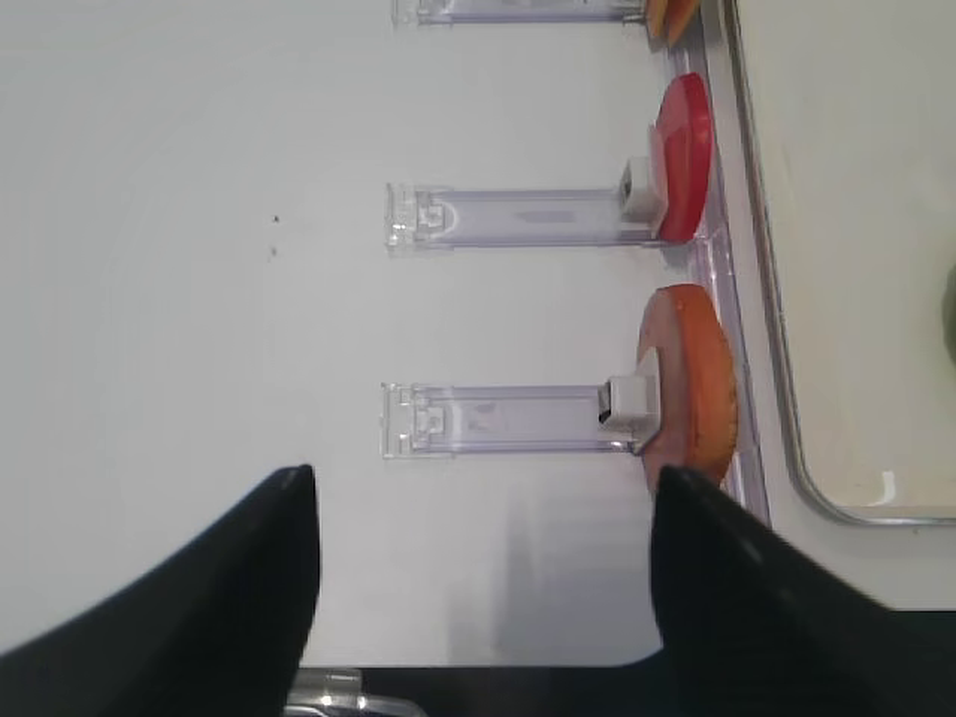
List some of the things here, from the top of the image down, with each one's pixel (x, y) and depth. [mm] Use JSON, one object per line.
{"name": "beige tray", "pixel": [853, 102], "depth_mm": 427}
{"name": "red round disc", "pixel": [684, 120], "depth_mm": 336}
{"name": "clear plastic rail", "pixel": [418, 218], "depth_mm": 405}
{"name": "orange round disc", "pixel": [698, 384], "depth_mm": 276}
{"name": "clear plastic rail", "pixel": [418, 420], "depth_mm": 368}

